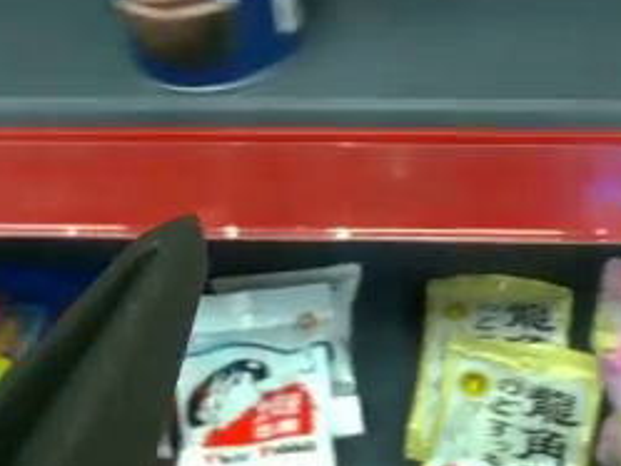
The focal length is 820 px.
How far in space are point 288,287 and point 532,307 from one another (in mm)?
225

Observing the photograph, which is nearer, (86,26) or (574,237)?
(574,237)

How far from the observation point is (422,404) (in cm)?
66.8

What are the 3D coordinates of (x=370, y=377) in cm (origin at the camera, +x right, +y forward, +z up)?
(5.3, 71.1, -12.8)

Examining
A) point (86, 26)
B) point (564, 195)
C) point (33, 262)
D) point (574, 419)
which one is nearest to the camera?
point (564, 195)

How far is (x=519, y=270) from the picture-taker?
2.460 ft

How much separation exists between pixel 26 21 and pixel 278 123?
0.140 meters

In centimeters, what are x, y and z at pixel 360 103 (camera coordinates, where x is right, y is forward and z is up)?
(1.8, 29.3, 4.5)

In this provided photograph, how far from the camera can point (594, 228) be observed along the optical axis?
286 mm

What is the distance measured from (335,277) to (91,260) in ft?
0.783

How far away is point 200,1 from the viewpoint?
29.0cm

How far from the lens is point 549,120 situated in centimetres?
27.8

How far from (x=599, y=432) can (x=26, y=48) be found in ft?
1.654

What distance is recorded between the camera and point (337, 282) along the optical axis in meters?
0.762

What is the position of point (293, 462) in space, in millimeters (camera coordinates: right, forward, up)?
(-12, 636, -179)

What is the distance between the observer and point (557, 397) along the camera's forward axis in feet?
2.105

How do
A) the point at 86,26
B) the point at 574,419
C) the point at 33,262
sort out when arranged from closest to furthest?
1. the point at 86,26
2. the point at 574,419
3. the point at 33,262

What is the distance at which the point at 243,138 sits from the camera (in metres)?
0.301

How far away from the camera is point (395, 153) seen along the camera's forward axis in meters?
0.291

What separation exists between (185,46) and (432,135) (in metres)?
0.092

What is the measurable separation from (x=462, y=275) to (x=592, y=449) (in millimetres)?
209

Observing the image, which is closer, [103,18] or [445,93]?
[445,93]

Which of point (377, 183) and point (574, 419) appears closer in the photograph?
point (377, 183)
